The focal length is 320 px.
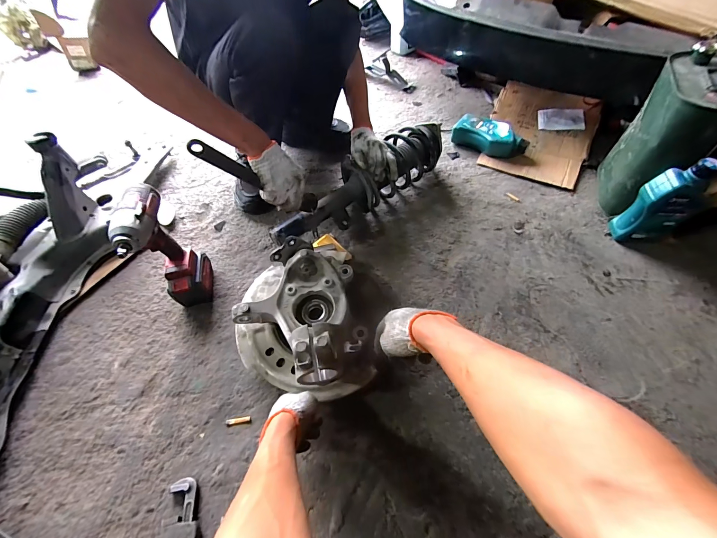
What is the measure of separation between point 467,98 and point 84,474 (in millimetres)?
1495

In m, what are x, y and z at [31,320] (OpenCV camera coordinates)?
(-0.733, 0.116, 0.712)

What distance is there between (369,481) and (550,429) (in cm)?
44.4

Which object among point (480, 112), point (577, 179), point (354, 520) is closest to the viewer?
point (354, 520)

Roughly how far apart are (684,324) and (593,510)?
76.3 cm

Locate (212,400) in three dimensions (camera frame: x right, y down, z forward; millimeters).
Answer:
(-296, 266, 642)

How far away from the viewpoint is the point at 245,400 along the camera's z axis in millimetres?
638

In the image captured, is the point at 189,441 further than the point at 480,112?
No

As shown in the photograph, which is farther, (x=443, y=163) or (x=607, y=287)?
(x=443, y=163)

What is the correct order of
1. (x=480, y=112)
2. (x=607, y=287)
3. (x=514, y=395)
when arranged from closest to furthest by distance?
1. (x=514, y=395)
2. (x=607, y=287)
3. (x=480, y=112)

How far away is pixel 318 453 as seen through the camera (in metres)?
0.573

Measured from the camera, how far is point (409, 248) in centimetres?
82.6

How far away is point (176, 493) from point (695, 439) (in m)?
0.918

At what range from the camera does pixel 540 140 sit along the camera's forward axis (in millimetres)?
1027

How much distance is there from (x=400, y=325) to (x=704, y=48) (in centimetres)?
92.4

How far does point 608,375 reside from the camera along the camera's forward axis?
2.085ft

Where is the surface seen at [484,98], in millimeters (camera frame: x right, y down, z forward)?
(472, -640, 1191)

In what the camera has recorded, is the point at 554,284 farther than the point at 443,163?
No

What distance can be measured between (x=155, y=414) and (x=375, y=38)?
1635mm

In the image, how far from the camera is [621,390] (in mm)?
618

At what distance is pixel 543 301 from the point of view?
0.724 meters

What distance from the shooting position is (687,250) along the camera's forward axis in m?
0.785

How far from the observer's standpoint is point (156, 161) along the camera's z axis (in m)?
1.010
